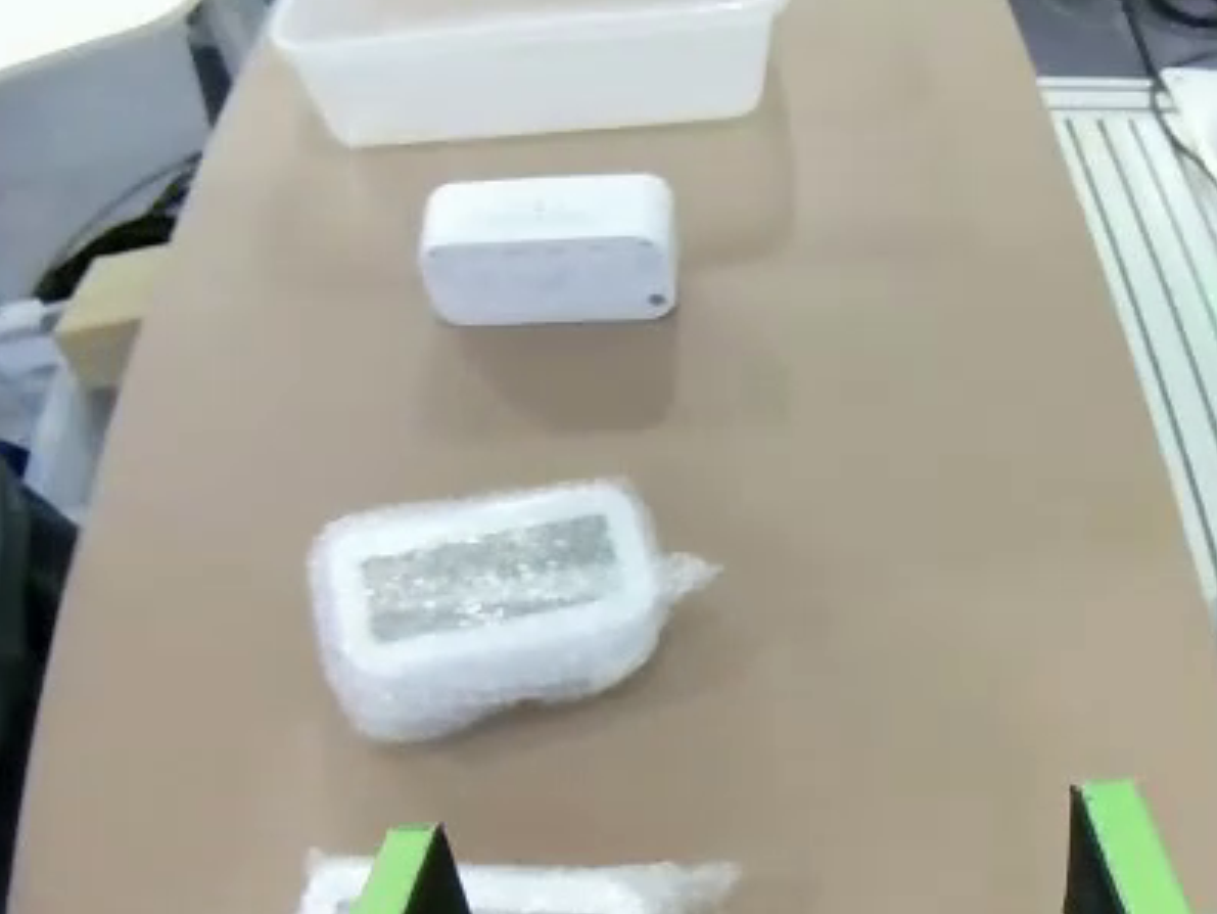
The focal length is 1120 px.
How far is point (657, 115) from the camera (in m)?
0.692
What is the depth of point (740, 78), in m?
0.666
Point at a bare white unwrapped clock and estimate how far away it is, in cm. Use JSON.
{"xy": [550, 253], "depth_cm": 56.1}
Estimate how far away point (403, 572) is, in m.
0.458
